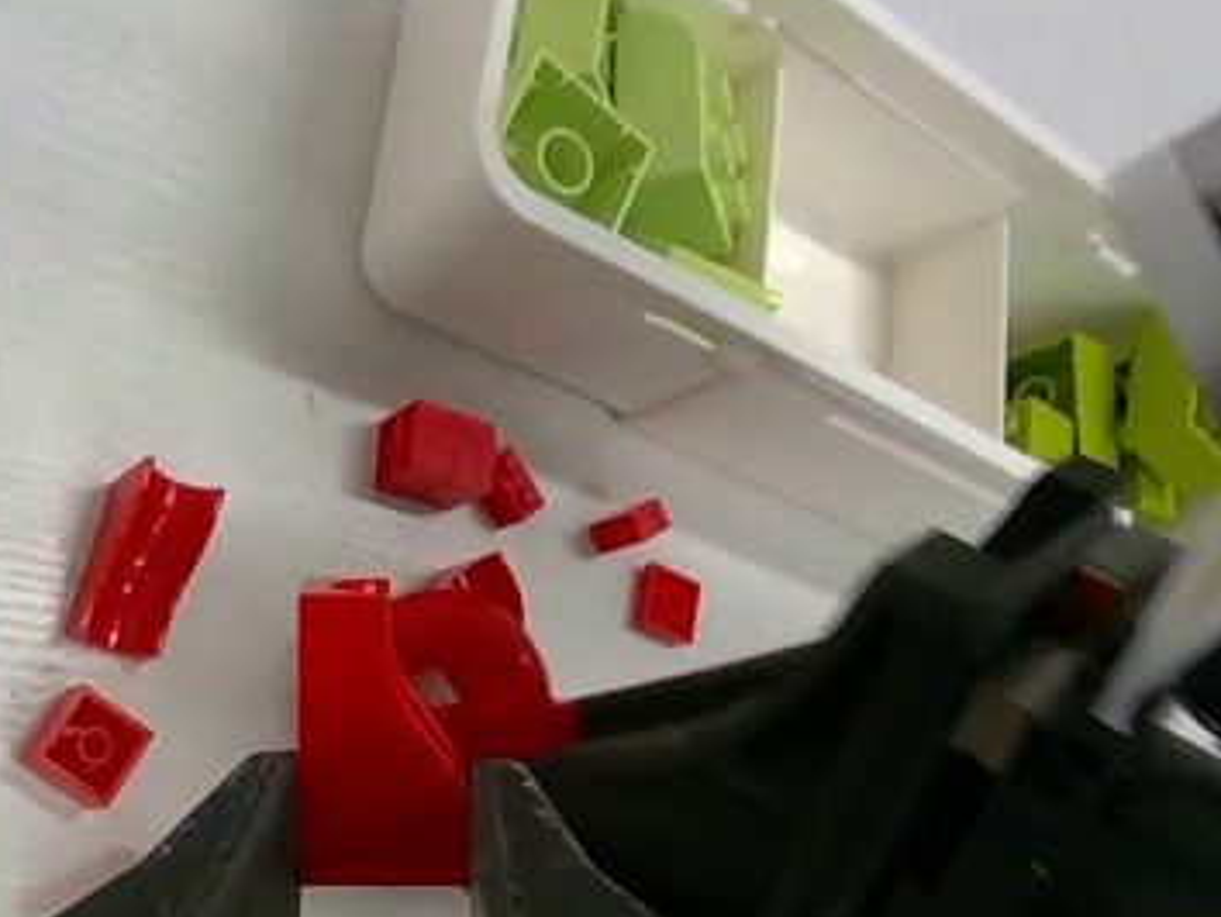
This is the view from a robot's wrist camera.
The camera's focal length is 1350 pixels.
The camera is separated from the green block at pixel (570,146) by 0.27 meters.
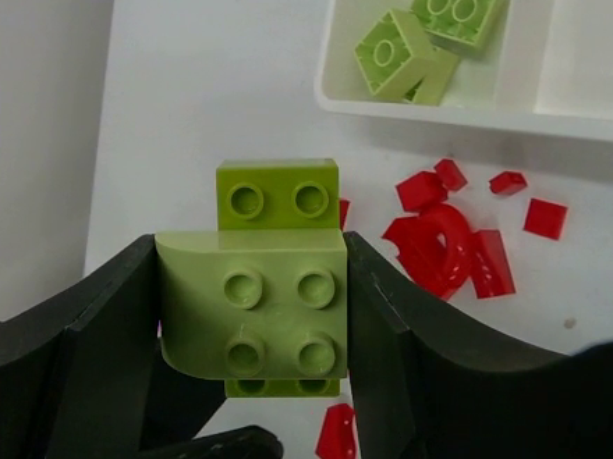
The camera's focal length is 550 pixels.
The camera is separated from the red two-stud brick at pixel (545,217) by 0.25 meters.
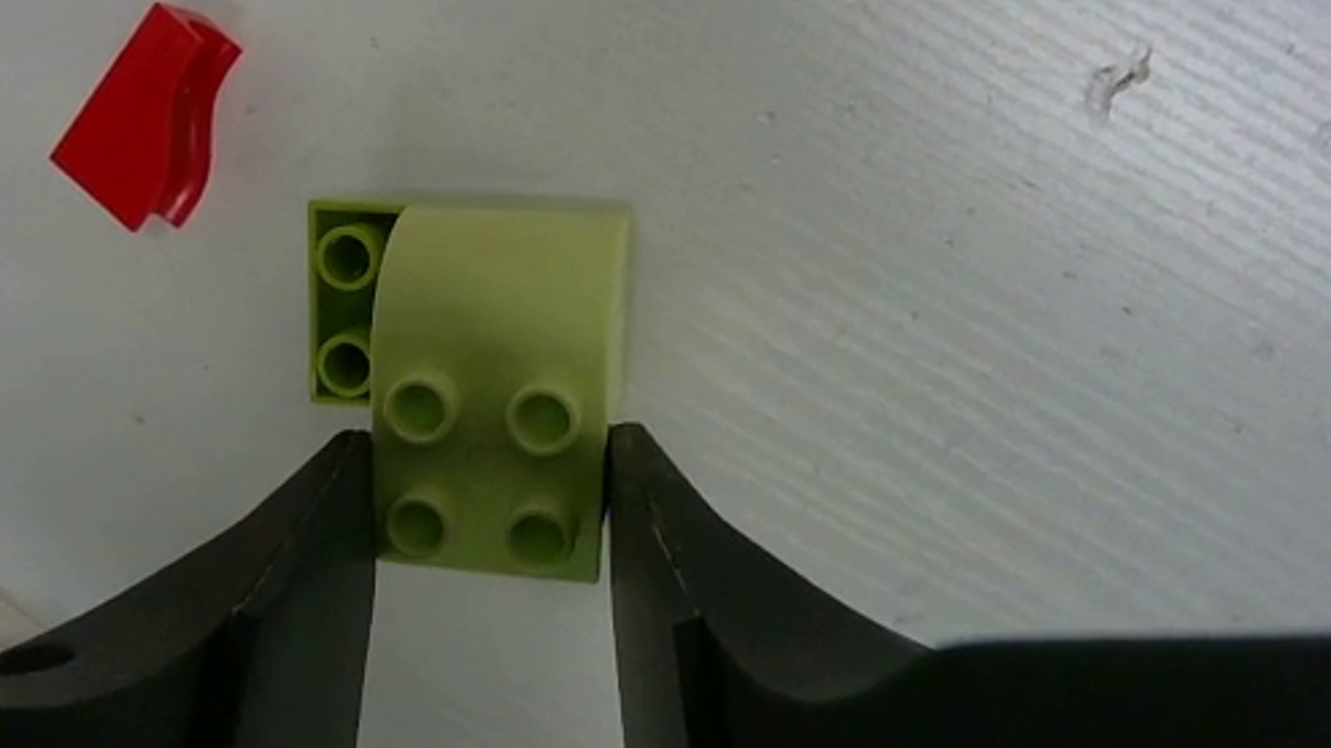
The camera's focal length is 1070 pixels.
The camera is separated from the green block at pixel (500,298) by 0.14 meters.
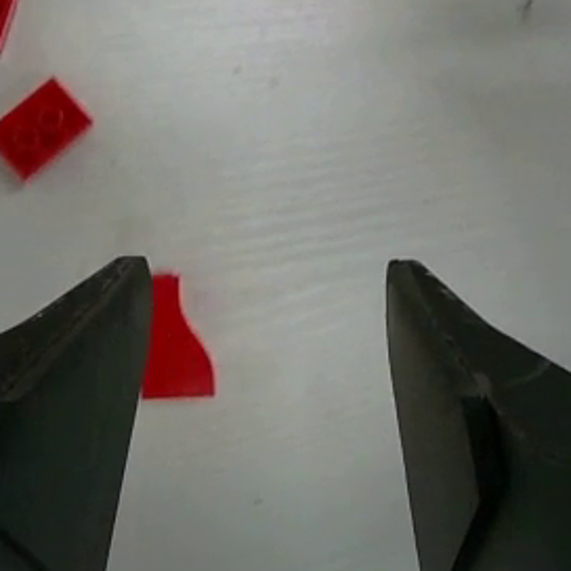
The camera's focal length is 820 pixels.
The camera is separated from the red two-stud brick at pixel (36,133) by 0.21 meters.
